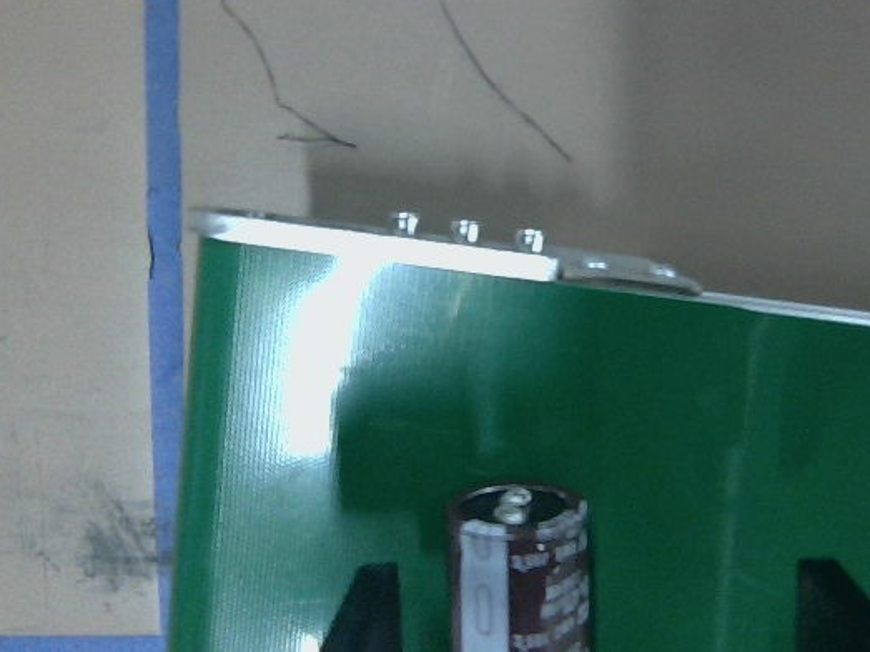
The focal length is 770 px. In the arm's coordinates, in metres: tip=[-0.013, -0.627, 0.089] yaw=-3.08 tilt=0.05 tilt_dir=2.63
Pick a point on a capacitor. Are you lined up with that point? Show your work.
Capacitor: at (523, 592)
Going straight down, the gripper lands at: (591, 580)
Offset right in the picture ≈ -0.014 m
Offset up in the picture ≈ 0.000 m
Picture right, in the arm's axes = (cos(yaw), sin(yaw)) = (cos(-3.08), sin(-3.08)) = (-0.998, -0.062)
Picture up, in the arm's axes = (-sin(yaw), cos(yaw)) = (0.062, -0.998)
Move = offset right · picture right + offset up · picture up = -0.014 · (-0.998, -0.062) + 0.000 · (0.062, -0.998) = (0.014, 0.001) m
New position = tip + move = (-0.013, -0.627) + (0.014, 0.001) = (0.001, -0.626) m
Length of the move = √(0.014² + 0.001²) = 0.014 m
Lined up (within 0.02 m)? 0.014 < 0.02, so yes
